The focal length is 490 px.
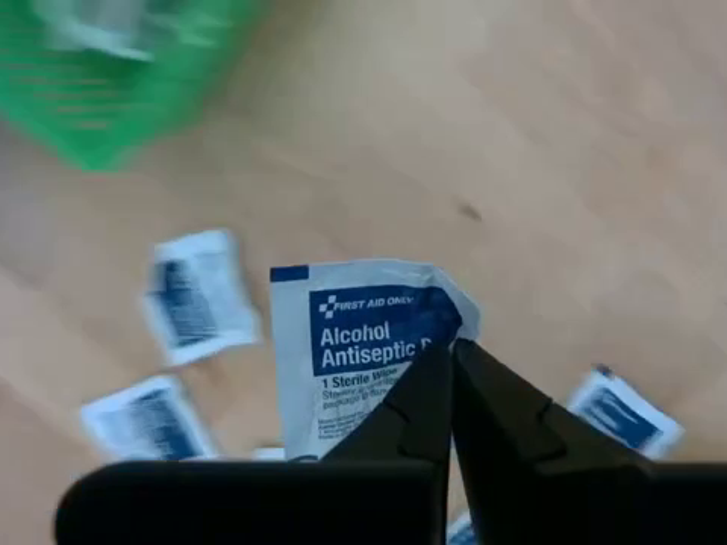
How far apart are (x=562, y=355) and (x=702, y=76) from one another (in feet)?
0.39

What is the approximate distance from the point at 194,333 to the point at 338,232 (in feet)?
0.25

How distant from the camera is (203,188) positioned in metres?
0.20

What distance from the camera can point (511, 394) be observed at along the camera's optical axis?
0.247 feet

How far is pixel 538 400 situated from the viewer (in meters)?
0.07

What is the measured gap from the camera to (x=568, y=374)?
203mm

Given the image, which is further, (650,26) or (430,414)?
(650,26)

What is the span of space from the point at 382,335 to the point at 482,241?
101 millimetres

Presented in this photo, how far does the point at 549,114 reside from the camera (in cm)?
18.2

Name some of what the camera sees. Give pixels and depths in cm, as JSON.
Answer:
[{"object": "white square packet", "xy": [352, 356], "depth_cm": 10.9}]

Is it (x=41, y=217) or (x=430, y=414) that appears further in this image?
(x=41, y=217)

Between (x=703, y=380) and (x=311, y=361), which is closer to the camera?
(x=311, y=361)

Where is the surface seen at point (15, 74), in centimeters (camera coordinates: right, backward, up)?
(-10.3, -15.3, 5.9)

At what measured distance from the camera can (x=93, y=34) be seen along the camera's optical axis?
157 mm

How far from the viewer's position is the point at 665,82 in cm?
17.4

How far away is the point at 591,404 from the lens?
20.5 cm

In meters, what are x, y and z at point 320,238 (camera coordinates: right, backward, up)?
(-0.017, -0.202, 0.014)

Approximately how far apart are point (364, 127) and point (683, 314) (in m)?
0.15
